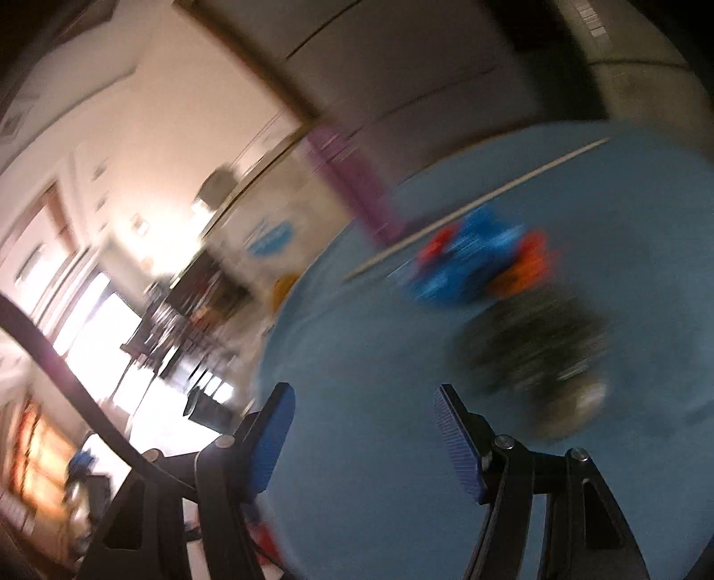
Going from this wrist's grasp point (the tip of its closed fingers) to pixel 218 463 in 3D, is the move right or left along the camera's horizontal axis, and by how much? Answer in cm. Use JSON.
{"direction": "left", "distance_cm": 4.3}

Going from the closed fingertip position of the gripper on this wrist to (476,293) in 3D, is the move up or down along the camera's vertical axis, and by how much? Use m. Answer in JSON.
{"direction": "up", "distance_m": 0.057}

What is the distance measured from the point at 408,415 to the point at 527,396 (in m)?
0.103

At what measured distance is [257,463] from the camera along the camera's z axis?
7.2 centimetres

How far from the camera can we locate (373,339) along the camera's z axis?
1.051ft

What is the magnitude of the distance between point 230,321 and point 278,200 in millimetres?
2226

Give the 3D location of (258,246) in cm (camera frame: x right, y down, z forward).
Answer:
(-55.7, -37.3, 138.3)

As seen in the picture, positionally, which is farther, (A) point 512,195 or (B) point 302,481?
(A) point 512,195

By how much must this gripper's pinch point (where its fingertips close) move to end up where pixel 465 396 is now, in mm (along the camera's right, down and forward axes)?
(84, 31, 78)

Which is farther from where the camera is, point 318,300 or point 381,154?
point 381,154

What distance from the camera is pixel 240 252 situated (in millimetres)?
1483

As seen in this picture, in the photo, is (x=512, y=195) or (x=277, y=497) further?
(x=512, y=195)

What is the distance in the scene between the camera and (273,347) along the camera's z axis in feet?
1.502

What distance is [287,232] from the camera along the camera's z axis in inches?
48.65

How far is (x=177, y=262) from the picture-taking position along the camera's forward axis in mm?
3276

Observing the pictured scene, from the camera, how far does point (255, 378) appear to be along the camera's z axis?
0.427 meters

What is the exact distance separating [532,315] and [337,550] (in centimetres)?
24.5

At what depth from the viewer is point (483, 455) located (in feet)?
0.216

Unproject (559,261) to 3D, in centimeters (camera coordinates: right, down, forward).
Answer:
(20.1, -5.4, 22.2)

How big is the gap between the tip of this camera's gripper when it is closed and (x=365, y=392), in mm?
152

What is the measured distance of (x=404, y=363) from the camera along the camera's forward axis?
0.885 ft

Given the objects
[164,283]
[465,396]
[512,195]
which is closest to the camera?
[465,396]

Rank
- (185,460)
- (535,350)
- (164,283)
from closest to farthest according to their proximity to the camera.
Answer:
(185,460), (535,350), (164,283)

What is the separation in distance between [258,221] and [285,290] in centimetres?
39.4

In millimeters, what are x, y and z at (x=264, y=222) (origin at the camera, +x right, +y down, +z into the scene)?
(-472, -449, 1224)

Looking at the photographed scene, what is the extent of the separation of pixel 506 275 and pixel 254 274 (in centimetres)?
163.3

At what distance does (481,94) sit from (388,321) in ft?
2.117
